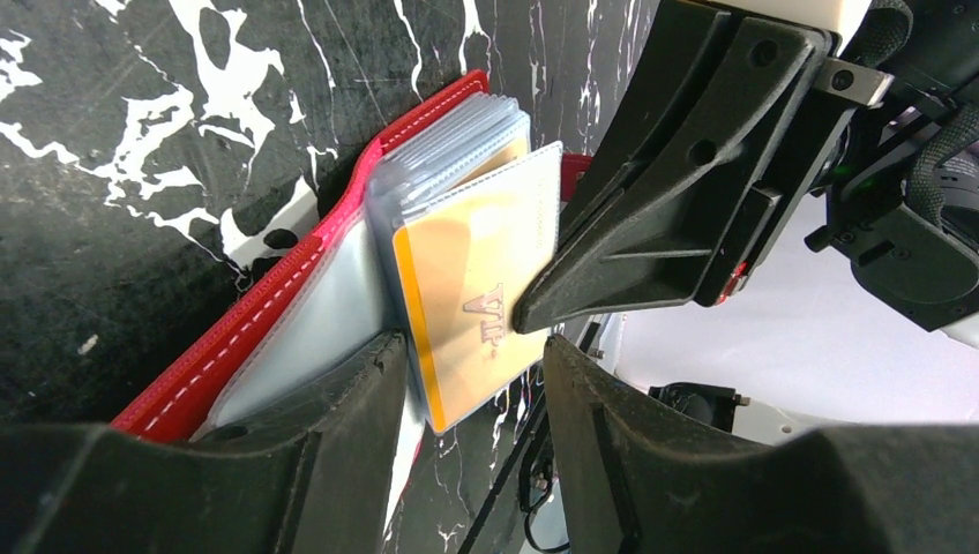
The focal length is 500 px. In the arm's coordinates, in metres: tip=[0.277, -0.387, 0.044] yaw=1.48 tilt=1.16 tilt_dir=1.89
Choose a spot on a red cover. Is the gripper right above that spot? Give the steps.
Red cover: at (164, 414)
Going straight down, the gripper lands at: (455, 336)
Gap right in the picture ≈ -0.075 m
Gap up in the picture ≈ 0.025 m, ignoring height (the point only appears below the landing spot because of the viewpoint)
Picture right, in the arm's axes = (cos(yaw), sin(yaw)) = (cos(1.48), sin(1.48)) = (0.091, 0.996)
Picture up, in the arm's axes = (-sin(yaw), cos(yaw)) = (-0.996, 0.091)
Move = gap right × picture right + gap up × picture up = -0.075 × (0.091, 0.996) + 0.025 × (-0.996, 0.091) = (-0.032, -0.072) m
New position = tip + move = (0.277, -0.387) + (-0.032, -0.072) = (0.245, -0.459) m
Length of the move = √((-0.032)² + (-0.072)²) = 0.079 m
Lined up (within 0.02 m)? 0.079 ≥ 0.02, so no
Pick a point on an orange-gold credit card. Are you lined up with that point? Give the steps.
Orange-gold credit card: at (473, 248)
Going straight down, the gripper lands at: (455, 336)
Gap right in the picture ≈ 0.005 m
Gap up in the picture ≈ 0.029 m
Picture right, in the arm's axes = (cos(yaw), sin(yaw)) = (cos(1.48), sin(1.48)) = (0.091, 0.996)
Picture up, in the arm's axes = (-sin(yaw), cos(yaw)) = (-0.996, 0.091)
Move = gap right × picture right + gap up × picture up = 0.005 × (0.091, 0.996) + 0.029 × (-0.996, 0.091) = (-0.028, 0.008) m
New position = tip + move = (0.277, -0.387) + (-0.028, 0.008) = (0.249, -0.379) m
Length of the move = √((-0.028)² + 0.008²) = 0.029 m
Lined up (within 0.02 m)? 0.029 ≥ 0.02, so no
